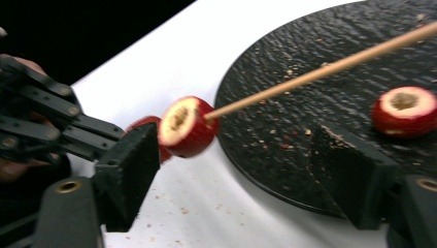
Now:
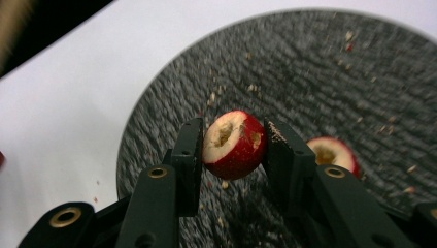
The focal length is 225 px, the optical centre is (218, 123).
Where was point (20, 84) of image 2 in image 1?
[104, 75]
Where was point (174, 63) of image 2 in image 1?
[253, 47]
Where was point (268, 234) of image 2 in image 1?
hidden
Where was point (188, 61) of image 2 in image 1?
[264, 46]
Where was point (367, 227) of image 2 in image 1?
on the gripper
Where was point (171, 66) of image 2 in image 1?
[250, 50]
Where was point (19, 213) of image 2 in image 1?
hidden
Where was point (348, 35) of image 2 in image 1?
[419, 17]
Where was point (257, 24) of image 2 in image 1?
[326, 15]
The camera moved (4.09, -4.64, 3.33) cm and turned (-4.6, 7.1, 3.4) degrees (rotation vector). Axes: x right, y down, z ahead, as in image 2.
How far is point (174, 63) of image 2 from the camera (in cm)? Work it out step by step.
Same point in image 1: (253, 47)
Lens distortion: small
Without the rotation = (253, 47) rotated by (4.6, -7.1, -3.4) degrees = (220, 26)
Shift in x = 220 - 174 = 46 px
Pixels from centre = 220 - 218 = 2 px
Depth = (focal length * move right - pixels from centre * move ahead) / shift = (225 * 4.09 - 2 * 3.33) / 46 = (920.25 - 6.66) / 46 = 913.59 / 46 = 19.9 cm
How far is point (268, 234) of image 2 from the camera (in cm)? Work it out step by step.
Same point in image 1: hidden, so can't triangulate
Depth by eye ≈ 10.9 cm
